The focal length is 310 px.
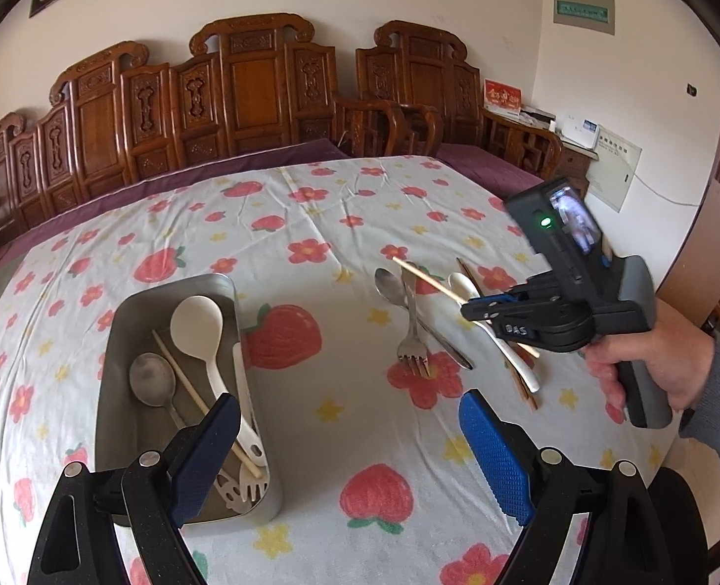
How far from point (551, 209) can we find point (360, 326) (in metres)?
0.199

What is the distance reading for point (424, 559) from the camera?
138 millimetres

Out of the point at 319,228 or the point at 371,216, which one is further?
the point at 371,216

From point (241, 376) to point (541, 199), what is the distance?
250mm

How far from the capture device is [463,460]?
0.639 feet

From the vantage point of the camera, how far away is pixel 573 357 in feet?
0.892

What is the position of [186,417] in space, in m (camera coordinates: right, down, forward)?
(-0.140, 0.099, 0.202)

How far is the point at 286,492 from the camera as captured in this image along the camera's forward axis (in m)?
0.171

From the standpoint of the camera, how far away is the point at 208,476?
0.074m

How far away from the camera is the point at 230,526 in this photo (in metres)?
0.127

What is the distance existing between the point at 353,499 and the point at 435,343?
0.526ft

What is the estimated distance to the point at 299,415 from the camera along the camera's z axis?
21.7 centimetres

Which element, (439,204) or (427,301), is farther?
(439,204)

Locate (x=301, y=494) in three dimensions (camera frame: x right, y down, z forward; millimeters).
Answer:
(-39, 136, 171)

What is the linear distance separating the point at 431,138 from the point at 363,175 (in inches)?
14.32

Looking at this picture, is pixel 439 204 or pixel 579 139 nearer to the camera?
pixel 439 204

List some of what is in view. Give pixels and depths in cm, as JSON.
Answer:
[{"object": "white spoon", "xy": [198, 327], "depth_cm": 24.6}, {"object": "red card", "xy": [502, 95], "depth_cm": 133.3}, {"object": "flowered tablecloth", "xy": [332, 214], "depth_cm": 45.6}, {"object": "metal tray", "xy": [113, 352], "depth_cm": 18.8}, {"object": "metal spoon", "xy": [153, 379], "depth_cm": 20.3}]

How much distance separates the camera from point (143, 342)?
0.804 feet
